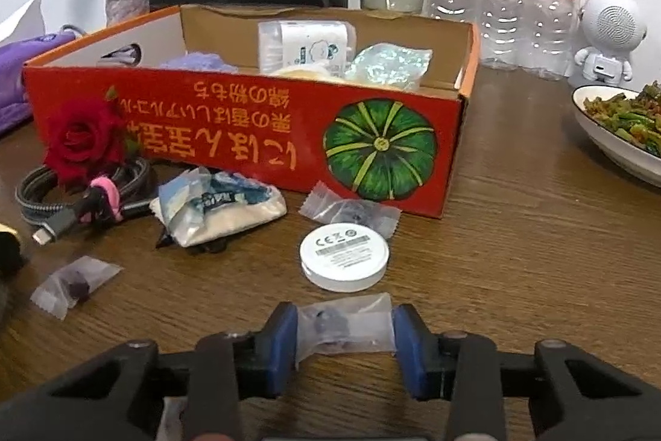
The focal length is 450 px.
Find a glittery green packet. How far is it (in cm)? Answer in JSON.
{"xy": [389, 66], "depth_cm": 32.8}
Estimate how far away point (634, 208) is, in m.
0.264
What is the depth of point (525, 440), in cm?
12.8
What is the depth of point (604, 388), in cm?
7.0
